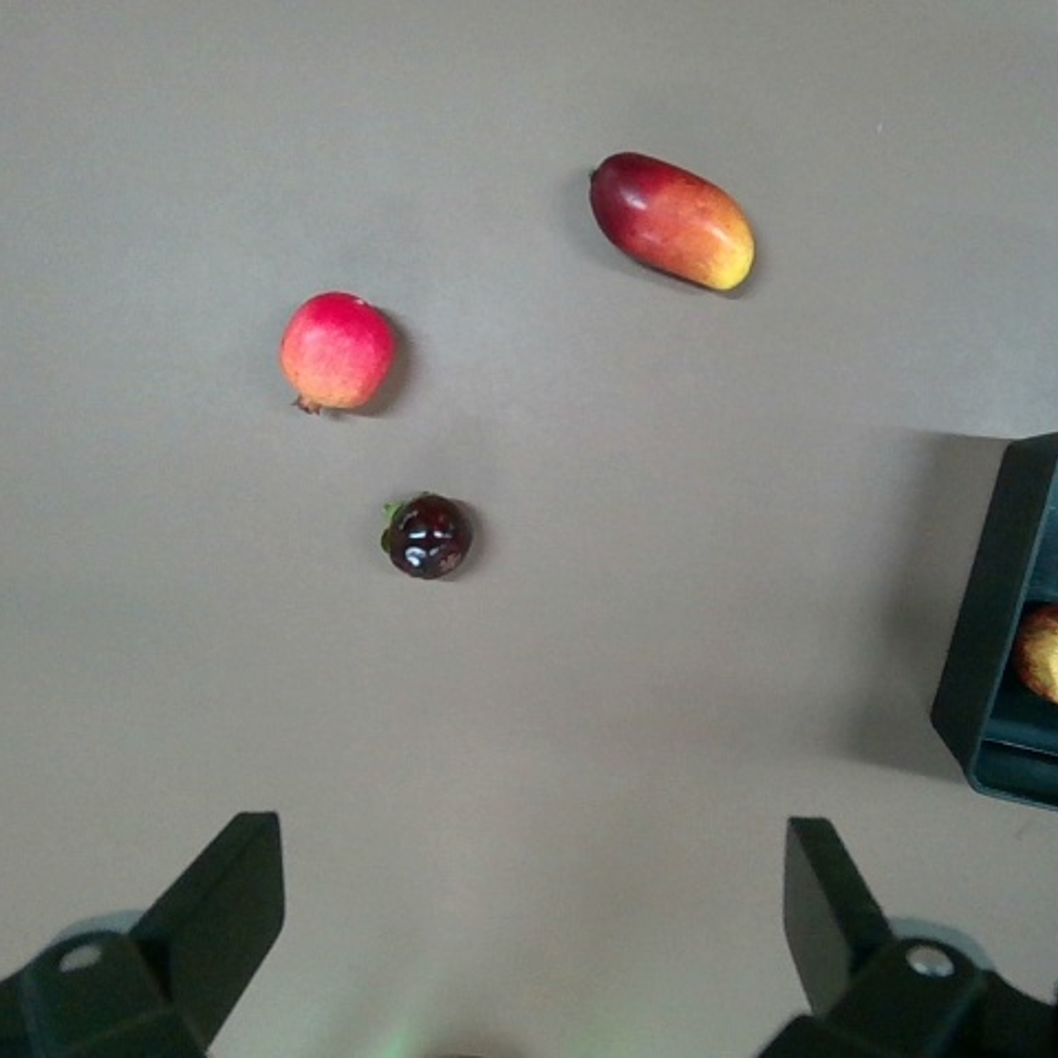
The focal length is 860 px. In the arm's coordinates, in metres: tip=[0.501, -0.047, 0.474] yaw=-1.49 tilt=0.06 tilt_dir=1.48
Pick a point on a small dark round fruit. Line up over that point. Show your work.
Small dark round fruit: at (426, 541)
Going straight down, the gripper lands at: (609, 570)
Error right in the picture ≈ -0.124 m
Error up in the picture ≈ 0.028 m
Picture right, in the arm's axes = (cos(yaw), sin(yaw)) = (cos(-1.49), sin(-1.49)) = (0.081, -0.997)
Picture up, in the arm's axes = (-sin(yaw), cos(yaw)) = (0.997, 0.081)
Move = error right × picture right + error up × picture up = -0.124 × (0.081, -0.997) + 0.028 × (0.997, 0.081) = (0.018, 0.126) m
Target = tip + move = (0.501, -0.047) + (0.018, 0.126) = (0.519, 0.079) m
Length of the move = √(0.018² + 0.126²) = 0.127 m
Lined up before moving (within 0.02 m)? 0.127 ≥ 0.02, so no
